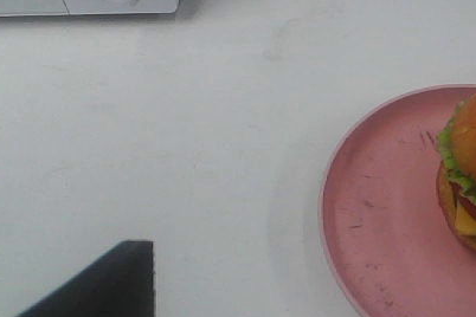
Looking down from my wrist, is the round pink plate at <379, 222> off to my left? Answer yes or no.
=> No.
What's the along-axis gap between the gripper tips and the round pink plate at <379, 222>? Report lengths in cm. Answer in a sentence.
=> Moving straight along its axis, the tool tip reaches the level of the round pink plate at <379, 222> after 24.0 cm.
